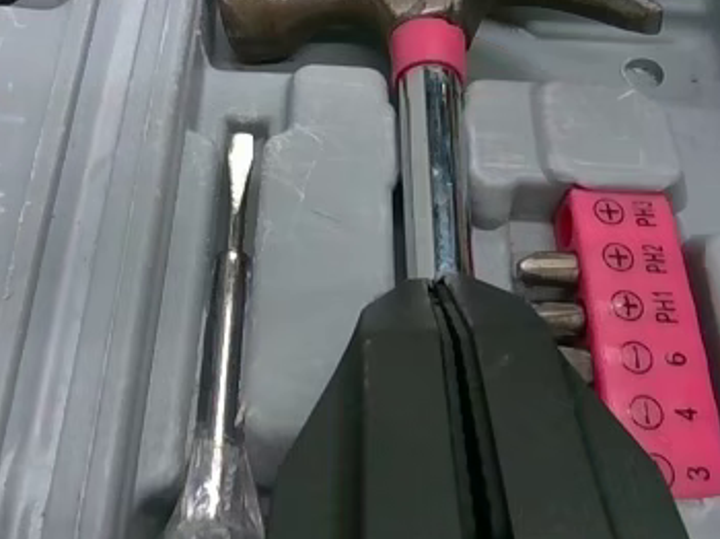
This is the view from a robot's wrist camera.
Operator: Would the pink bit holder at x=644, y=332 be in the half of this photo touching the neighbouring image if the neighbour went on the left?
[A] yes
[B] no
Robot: B
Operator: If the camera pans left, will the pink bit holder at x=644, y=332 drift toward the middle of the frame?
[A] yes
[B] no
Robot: B
